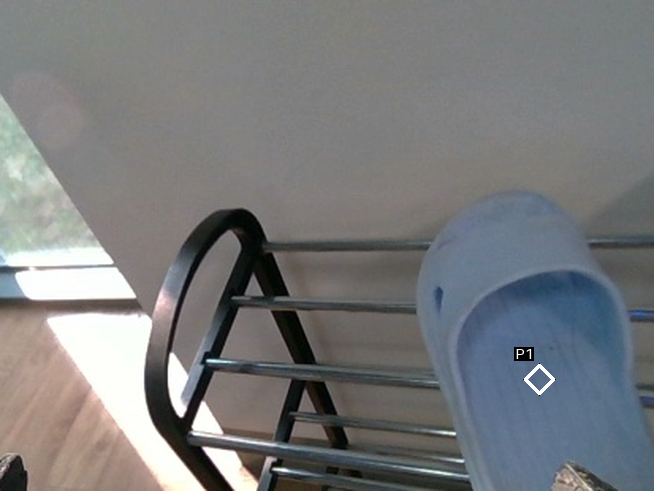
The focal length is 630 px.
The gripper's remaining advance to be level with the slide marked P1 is 19.0 centimetres.
